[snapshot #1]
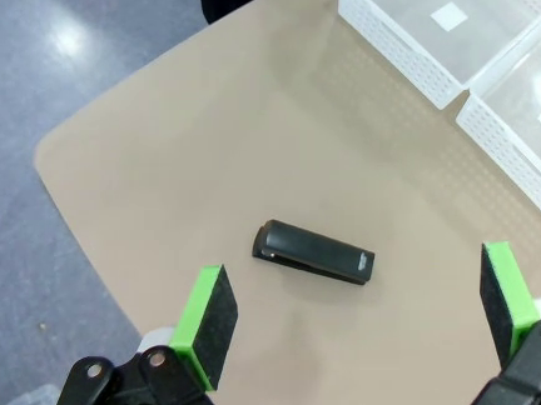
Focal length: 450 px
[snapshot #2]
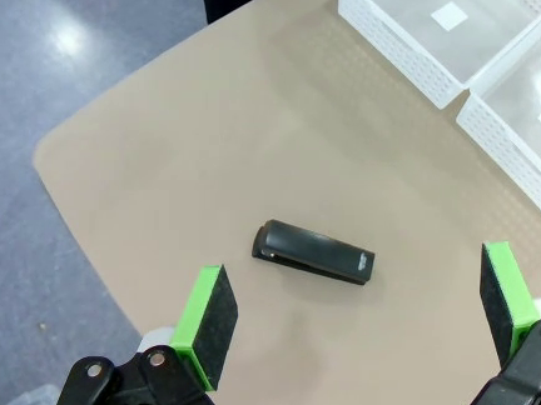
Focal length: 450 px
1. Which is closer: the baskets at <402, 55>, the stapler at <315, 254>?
stapler
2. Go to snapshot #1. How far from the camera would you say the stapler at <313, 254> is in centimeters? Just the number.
41.3
